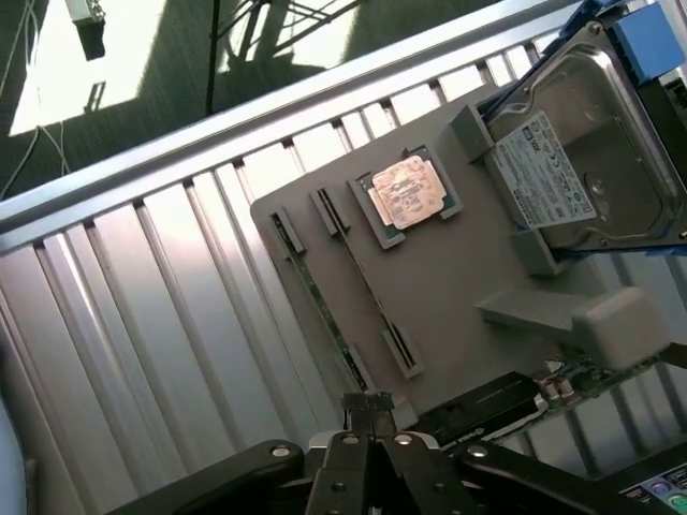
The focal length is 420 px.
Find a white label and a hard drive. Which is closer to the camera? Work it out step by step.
White label: pixel (530, 158), depth ≈ 24.7 cm
Hard drive: pixel (583, 168), depth ≈ 20.9 cm
Depths: 20.9 < 24.7
Closer: hard drive
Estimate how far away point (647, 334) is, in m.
0.175
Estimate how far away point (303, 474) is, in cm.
9.7
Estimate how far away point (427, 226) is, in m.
0.311
